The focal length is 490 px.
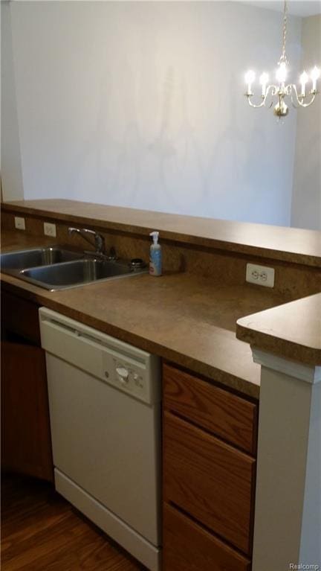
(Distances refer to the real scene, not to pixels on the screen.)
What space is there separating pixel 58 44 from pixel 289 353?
342cm

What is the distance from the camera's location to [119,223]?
2260 millimetres

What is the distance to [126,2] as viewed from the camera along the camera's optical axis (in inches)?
154

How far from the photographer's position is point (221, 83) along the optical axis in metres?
4.75

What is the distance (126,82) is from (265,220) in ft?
7.82

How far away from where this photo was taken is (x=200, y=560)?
1.34m

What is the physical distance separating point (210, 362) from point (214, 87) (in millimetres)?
4087

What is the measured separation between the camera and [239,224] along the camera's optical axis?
230cm

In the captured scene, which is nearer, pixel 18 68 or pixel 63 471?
pixel 63 471

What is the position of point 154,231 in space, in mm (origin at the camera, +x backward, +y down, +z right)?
(-2082, -227, -24)

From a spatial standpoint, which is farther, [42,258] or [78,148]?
[78,148]

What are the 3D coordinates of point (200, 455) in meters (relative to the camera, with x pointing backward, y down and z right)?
(-1.27, 0.44, 0.10)

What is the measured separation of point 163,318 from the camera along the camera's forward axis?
1550 millimetres

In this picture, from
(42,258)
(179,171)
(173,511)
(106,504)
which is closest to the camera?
(173,511)

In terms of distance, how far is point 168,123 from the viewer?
14.6ft

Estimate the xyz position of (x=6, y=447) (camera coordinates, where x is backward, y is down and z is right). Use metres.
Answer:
(-2.06, 0.68, -0.65)

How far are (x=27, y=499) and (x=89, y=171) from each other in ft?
8.77

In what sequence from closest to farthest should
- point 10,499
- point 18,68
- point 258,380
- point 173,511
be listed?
1. point 258,380
2. point 173,511
3. point 10,499
4. point 18,68

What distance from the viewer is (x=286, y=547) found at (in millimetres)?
1050

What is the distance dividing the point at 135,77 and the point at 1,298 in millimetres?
2775

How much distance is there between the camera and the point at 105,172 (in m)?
4.12

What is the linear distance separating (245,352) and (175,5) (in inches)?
154
